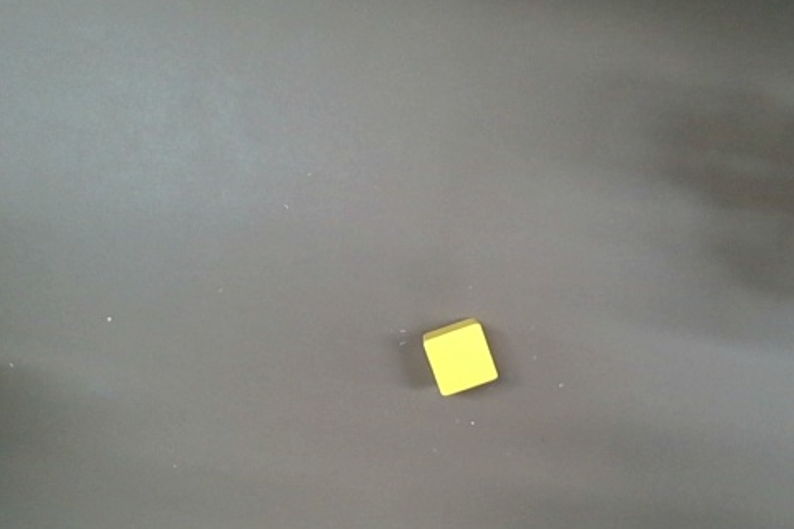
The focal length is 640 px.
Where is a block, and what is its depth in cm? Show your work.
Pixel: (462, 357)
Endpoints: (449, 325), (471, 391)
Size in pixels = sqrt((471 - 449)^2 + (391 - 325)^2) = 70 px
True size ≈ 5.7 cm
Distance from the camera = focal length * true size / size in pixels = 640 * 5.7 / 70 = 52.1 cm
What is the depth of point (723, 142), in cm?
55.2
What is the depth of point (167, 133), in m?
0.559
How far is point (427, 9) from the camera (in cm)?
54.4
